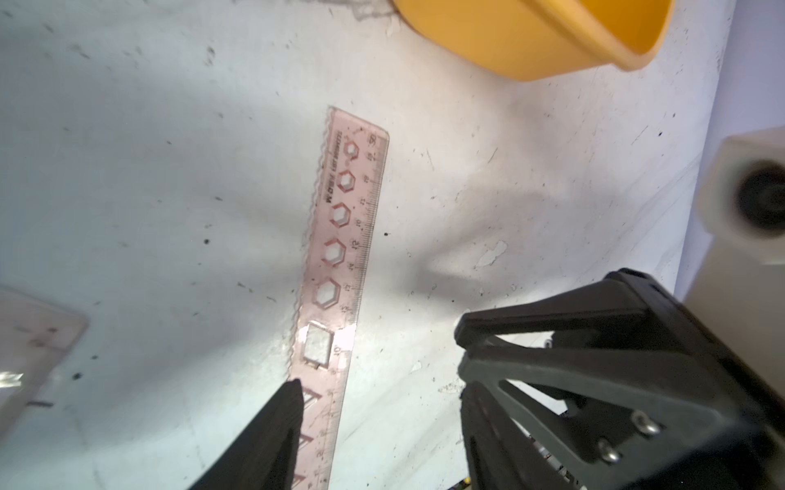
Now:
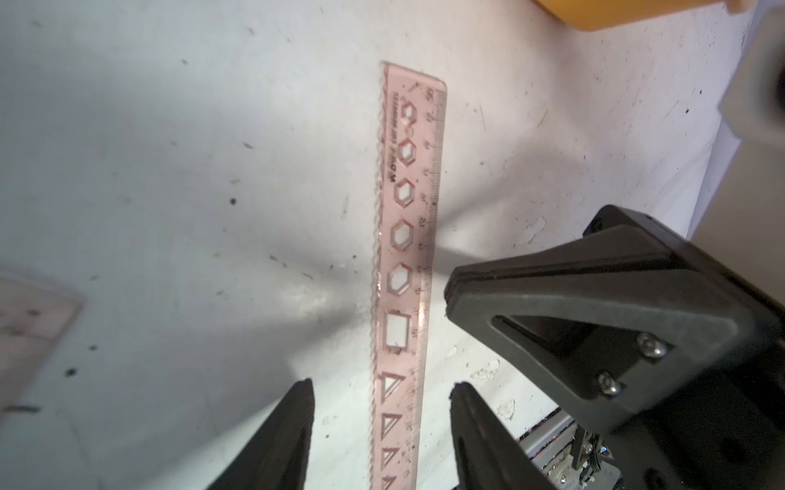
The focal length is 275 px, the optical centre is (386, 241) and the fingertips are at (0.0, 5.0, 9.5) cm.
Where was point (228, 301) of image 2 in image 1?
[203, 320]
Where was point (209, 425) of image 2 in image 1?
[186, 424]
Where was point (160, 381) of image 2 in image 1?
[146, 386]
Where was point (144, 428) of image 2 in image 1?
[133, 424]
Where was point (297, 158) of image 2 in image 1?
[259, 202]
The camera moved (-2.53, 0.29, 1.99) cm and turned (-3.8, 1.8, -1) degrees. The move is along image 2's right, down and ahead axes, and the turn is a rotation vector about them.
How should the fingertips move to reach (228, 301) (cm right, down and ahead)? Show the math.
Same point in image 1: (203, 320)
Lens distortion: small
With the camera's turn undone = (203, 320) rotated by (3.8, -1.8, 1) degrees = (192, 299)
Shift in x = 192 - 228 = -36 px
Pixels from centre = 192 - 386 = -194 px
Depth = (focal length * move right - pixels from centre * move ahead) / shift = (275 * (-2.53) - (-194) * 1.99) / (-36) = (-695.75 - (-386.06)) / (-36) = -309.69 / (-36) = 8.6 cm
Right of the camera ≈ -4.9 cm
Down from the camera ≈ 1.7 cm
From the fingertips = (right, down, depth) - fingertips = (-4.9, 1.7, 8.6) - (0.0, 5.0, 9.5) = (-4.9, -3.3, -0.9) cm
Is that point where the fingertips would close? no
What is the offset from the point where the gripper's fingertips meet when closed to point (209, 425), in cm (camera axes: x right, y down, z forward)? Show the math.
Same point in image 1: (186, 424)
Lens distortion: small
With the camera's turn undone = (186, 424) rotated by (3.8, -1.8, 1) degrees = (178, 399)
Shift in x = 178 - 209 = -31 px
Pixels from centre = 178 - 386 = -208 px
Depth = (focal length * move right - pixels from centre * move ahead) / shift = (275 * (-2.53) - (-208) * 1.99) / (-31) = (-695.75 - (-413.92)) / (-31) = -281.83 / (-31) = 9.1 cm
Right of the camera ≈ -5.9 cm
Down from the camera ≈ 5.7 cm
From the fingertips = (right, down, depth) - fingertips = (-5.9, 5.7, 9.1) - (0.0, 5.0, 9.5) = (-5.9, 0.7, -0.4) cm
Is that point where the fingertips would close? no
